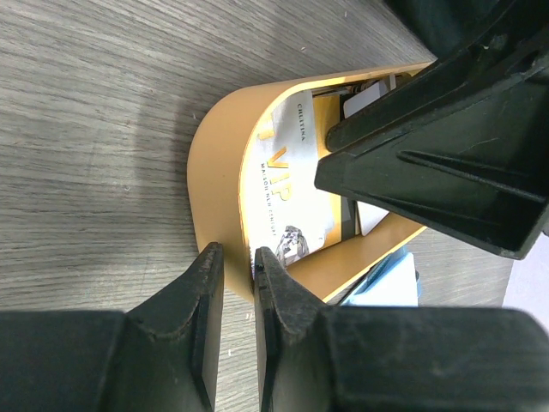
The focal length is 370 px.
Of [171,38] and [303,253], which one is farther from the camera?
[303,253]

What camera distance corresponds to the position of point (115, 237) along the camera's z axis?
142 mm

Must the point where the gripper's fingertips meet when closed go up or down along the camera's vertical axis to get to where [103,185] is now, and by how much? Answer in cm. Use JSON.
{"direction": "up", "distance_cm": 2.6}

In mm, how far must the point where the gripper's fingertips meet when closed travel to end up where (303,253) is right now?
64

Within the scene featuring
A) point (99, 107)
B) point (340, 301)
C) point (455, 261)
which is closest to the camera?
point (99, 107)

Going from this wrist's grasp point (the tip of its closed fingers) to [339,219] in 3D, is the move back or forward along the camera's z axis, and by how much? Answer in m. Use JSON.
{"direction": "forward", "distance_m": 0.072}

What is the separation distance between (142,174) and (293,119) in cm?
7.7

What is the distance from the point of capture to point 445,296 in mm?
442

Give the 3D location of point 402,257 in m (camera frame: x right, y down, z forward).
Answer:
(0.102, 0.041, 0.305)

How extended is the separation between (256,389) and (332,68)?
0.645ft

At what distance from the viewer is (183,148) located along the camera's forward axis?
0.156 metres

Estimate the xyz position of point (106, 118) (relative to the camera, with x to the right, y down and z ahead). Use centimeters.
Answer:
(-6.2, -3.2, 13.1)

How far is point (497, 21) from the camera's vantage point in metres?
0.160

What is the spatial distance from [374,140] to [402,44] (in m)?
0.159

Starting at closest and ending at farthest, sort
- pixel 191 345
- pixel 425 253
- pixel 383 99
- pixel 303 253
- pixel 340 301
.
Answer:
pixel 191 345 < pixel 383 99 < pixel 303 253 < pixel 340 301 < pixel 425 253

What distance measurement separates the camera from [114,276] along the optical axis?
0.145 meters

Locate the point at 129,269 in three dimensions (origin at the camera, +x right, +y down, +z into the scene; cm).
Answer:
(-6.0, 2.6, 14.9)

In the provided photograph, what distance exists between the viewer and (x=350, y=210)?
22.6 cm

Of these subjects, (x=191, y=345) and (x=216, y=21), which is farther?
(x=216, y=21)

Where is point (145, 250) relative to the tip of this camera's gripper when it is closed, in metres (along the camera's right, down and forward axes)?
(-0.039, 0.000, 0.004)

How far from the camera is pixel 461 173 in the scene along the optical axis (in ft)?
0.462

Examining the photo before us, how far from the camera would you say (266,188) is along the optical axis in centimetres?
17.9

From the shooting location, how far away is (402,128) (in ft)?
0.461

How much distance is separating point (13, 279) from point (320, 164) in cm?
12.3

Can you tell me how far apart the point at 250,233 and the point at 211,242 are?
0.036m

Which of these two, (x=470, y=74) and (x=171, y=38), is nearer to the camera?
(x=171, y=38)

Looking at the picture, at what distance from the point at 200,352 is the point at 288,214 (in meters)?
0.126
